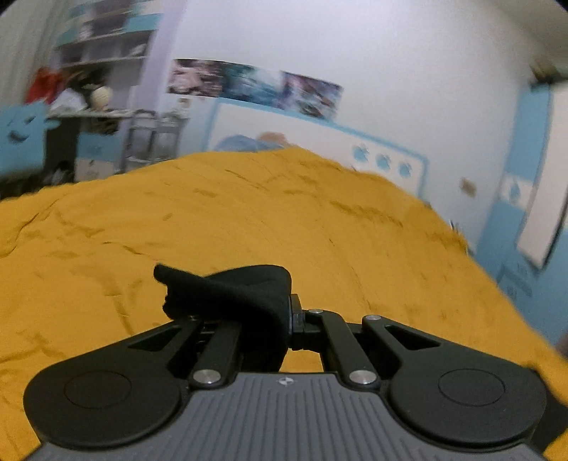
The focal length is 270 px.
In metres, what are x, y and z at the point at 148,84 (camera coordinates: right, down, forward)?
(-0.978, -1.111, 1.537)

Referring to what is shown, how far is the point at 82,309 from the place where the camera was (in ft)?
0.904

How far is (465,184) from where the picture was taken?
174.8 cm

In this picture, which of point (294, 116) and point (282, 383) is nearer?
point (282, 383)

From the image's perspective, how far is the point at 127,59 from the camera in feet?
4.720

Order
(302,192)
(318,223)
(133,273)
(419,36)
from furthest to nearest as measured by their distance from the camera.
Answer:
1. (419,36)
2. (302,192)
3. (318,223)
4. (133,273)

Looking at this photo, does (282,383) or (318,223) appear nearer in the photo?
(282,383)

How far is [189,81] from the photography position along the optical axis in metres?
1.671

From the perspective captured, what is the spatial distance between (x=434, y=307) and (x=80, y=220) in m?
0.814

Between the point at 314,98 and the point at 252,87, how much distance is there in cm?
44.5

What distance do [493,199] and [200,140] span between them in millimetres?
2441

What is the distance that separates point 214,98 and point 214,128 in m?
0.233

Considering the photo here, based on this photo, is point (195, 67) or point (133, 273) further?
point (195, 67)

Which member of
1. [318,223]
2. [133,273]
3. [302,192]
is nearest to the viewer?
[133,273]

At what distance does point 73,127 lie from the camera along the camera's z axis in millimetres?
1426

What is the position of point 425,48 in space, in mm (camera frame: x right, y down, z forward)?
(1088, -1440, 1432)

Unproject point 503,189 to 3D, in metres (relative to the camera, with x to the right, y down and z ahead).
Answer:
(1.839, -0.390, 1.627)

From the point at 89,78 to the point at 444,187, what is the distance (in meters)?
3.177

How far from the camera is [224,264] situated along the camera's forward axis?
511 millimetres

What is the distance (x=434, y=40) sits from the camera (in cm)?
139.4

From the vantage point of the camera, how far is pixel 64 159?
150.8 cm

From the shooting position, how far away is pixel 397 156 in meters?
1.701

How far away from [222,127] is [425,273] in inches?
62.97
